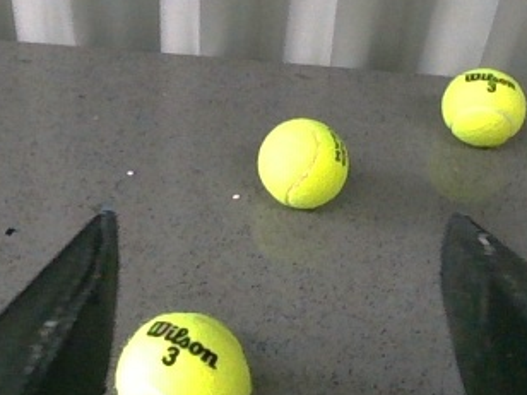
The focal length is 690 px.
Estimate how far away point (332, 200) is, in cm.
52.5
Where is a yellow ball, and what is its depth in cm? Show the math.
Location: (182, 373)
Edge pixels: (117, 383), (250, 383)
Size in the image = 250 - 117 = 133 px
Real size: about 6.6 cm
Depth = focal length * real size / size in the image = 690 * 6.6 / 133 = 34.2 cm
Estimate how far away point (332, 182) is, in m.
0.49
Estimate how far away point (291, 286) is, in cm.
44.9
